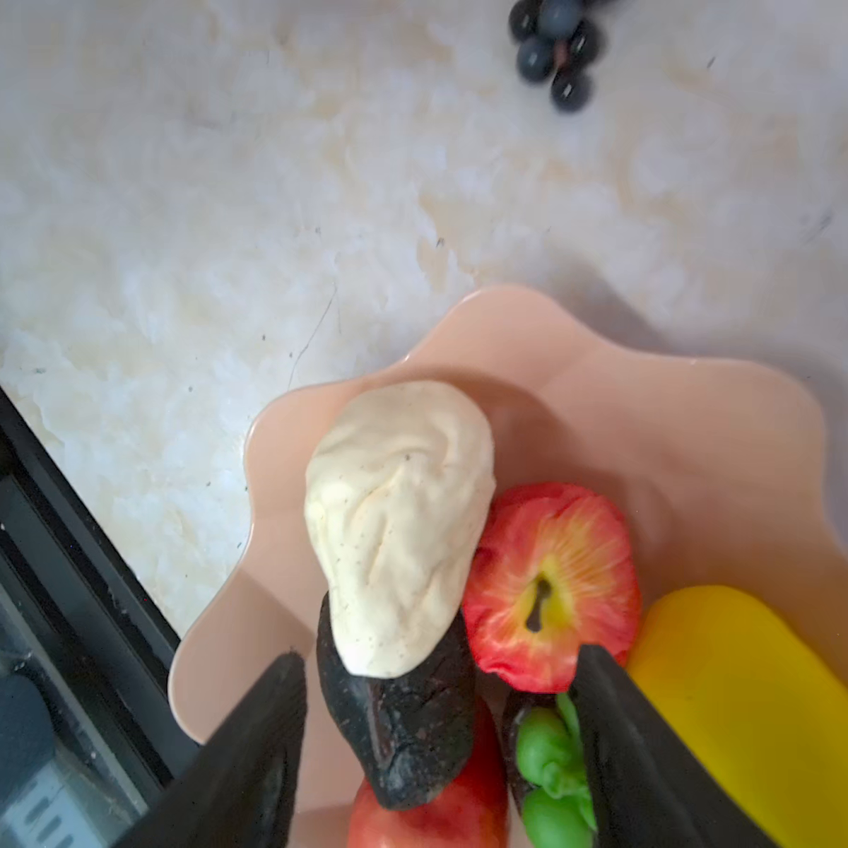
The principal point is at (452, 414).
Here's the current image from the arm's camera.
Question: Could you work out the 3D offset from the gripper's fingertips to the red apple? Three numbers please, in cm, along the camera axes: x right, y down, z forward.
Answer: (3.7, 0.4, 5.9)

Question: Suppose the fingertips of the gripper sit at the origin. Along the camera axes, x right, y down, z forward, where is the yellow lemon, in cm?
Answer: (8.7, 2.6, 3.3)

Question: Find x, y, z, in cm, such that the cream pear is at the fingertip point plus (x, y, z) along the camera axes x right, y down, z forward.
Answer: (-0.9, -1.8, 4.2)

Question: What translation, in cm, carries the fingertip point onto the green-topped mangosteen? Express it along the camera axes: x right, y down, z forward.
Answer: (3.7, 6.0, 6.1)

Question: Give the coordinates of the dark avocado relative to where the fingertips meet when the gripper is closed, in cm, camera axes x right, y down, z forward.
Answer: (-1.0, 4.1, 5.5)

